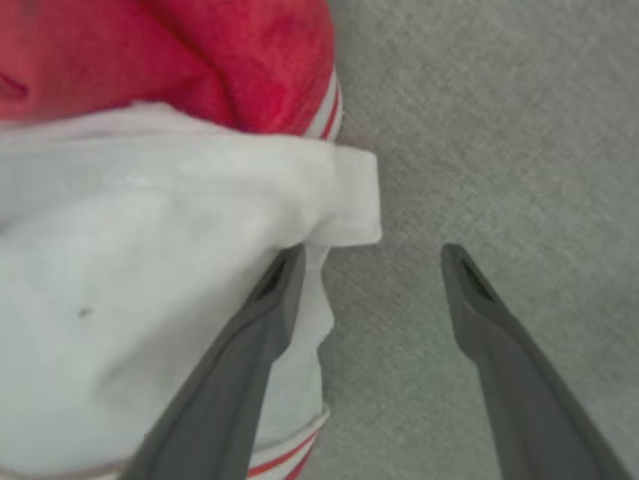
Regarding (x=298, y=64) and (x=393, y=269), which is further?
(x=393, y=269)

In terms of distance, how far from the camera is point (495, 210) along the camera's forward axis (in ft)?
0.334

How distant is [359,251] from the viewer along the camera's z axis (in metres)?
0.108

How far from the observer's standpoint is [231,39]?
67 mm

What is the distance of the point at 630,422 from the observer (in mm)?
118

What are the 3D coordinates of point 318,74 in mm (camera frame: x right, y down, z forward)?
(0, -37, 76)

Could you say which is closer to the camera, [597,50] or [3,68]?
[3,68]

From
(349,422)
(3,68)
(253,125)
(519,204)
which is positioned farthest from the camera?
(349,422)

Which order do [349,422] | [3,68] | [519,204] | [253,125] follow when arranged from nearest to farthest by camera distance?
[3,68] → [253,125] → [519,204] → [349,422]

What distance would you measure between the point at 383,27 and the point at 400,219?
55mm

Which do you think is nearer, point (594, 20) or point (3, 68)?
point (3, 68)

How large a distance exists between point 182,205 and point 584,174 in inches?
4.57

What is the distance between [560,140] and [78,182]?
125mm

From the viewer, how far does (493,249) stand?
105mm

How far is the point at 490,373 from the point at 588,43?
0.101 m

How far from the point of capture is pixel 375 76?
96 millimetres

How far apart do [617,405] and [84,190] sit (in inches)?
7.26

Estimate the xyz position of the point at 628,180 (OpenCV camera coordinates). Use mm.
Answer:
(100, -19, 97)

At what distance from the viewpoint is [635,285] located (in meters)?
0.104

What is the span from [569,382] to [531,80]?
0.355ft

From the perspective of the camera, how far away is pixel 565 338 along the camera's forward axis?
111 mm

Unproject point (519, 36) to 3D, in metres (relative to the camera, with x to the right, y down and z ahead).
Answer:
(0.058, -0.060, 0.091)

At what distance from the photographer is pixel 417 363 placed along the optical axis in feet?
0.384
